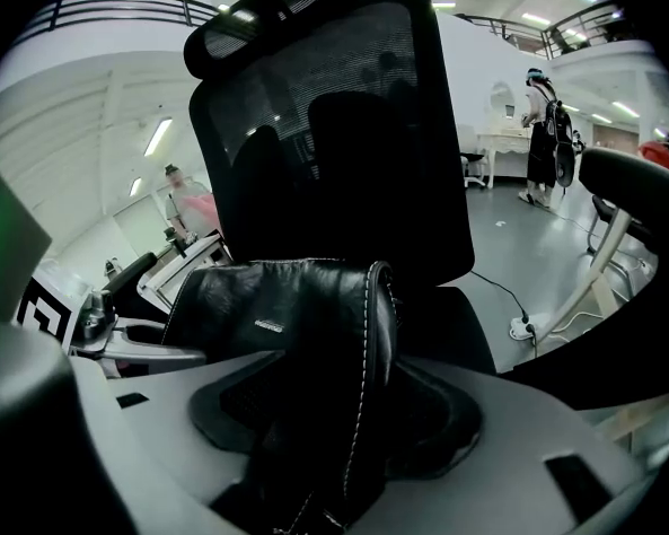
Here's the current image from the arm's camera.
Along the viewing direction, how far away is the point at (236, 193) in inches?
It's roughly 11.5 in from the lens.

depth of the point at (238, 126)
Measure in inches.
9.2 in, roughly.

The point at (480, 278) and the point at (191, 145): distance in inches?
The distance is about 204.3 in.

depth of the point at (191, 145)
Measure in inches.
Roughly 102.8 in.

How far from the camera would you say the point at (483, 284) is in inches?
Estimated at 29.7 in.

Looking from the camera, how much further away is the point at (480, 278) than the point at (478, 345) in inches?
Looks like 24.2 in.

